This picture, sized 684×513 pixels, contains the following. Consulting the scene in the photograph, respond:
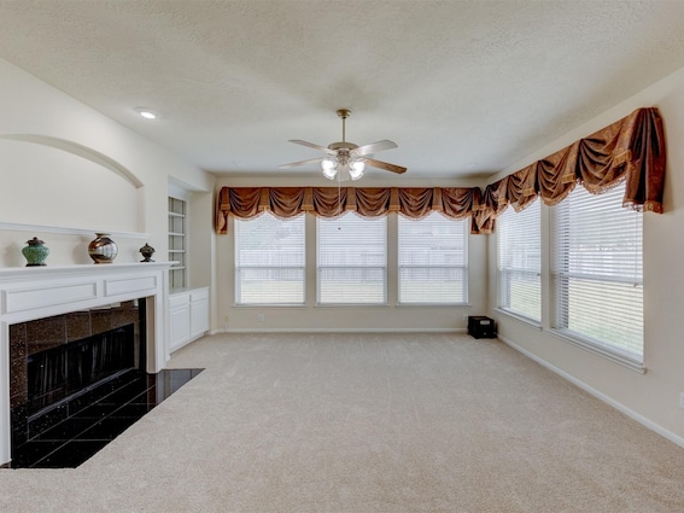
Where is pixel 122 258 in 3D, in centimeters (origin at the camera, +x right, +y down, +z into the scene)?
(-231, 2, 353)

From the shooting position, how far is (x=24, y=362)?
2.37 m

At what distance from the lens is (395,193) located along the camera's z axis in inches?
222

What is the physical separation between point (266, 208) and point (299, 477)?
13.9 feet

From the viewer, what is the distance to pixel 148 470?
211cm

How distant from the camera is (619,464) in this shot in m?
2.21

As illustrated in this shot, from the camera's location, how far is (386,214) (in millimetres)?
5704

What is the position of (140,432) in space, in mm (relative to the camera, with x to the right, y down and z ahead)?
(-1526, 1332, 2548)

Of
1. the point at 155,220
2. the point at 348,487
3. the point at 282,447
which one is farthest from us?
the point at 155,220

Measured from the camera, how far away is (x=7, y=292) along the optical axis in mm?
2167

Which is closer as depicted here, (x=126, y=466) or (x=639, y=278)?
(x=126, y=466)

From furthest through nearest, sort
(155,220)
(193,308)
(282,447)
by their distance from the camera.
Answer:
(193,308), (155,220), (282,447)

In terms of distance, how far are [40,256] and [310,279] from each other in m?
3.75

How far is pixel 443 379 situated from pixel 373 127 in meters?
2.72

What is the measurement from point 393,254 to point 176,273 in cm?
356

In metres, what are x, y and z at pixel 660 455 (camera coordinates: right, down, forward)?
(2.11, 1.32, 2.31)

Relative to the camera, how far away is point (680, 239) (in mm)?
2470

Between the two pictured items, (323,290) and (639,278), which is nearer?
(639,278)

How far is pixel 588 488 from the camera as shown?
198 centimetres

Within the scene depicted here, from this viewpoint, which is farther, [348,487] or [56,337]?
[56,337]

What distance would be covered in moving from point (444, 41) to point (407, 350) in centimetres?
372

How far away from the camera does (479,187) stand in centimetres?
577

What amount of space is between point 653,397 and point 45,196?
5.01 metres
